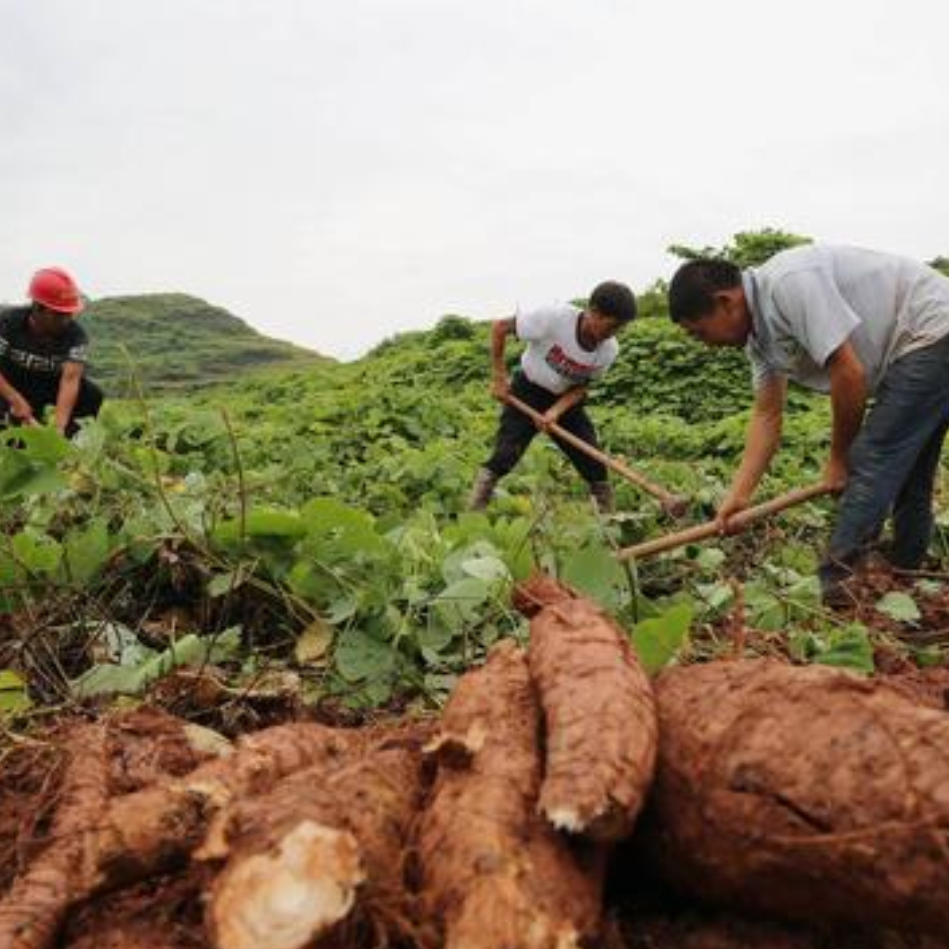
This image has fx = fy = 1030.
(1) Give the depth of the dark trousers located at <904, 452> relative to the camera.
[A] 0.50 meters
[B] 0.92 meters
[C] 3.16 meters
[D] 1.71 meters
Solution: C
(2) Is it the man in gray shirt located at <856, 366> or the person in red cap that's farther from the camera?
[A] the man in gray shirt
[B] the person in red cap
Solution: B
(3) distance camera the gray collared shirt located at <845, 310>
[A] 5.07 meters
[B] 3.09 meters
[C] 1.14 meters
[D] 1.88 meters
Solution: B
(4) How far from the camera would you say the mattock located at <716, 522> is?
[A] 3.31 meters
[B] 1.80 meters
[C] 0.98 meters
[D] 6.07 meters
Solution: A
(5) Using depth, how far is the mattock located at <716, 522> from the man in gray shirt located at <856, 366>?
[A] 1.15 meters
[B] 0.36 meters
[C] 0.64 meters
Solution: C
